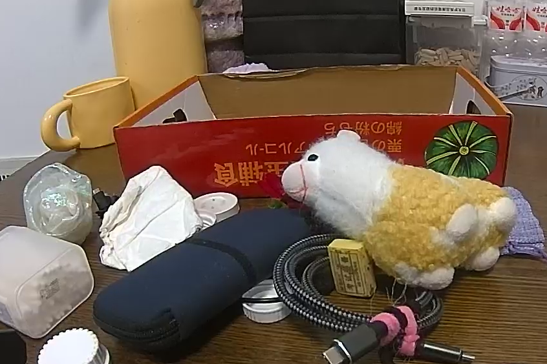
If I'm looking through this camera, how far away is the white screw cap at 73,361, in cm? 20.9 cm.
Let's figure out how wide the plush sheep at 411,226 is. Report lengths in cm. 5.4 cm.
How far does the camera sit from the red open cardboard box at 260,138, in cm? 36.0 cm.
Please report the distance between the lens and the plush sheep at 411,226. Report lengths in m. 0.232 m.
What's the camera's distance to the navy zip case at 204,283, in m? 0.233 m.
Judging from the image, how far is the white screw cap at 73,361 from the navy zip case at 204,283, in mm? 80 mm.
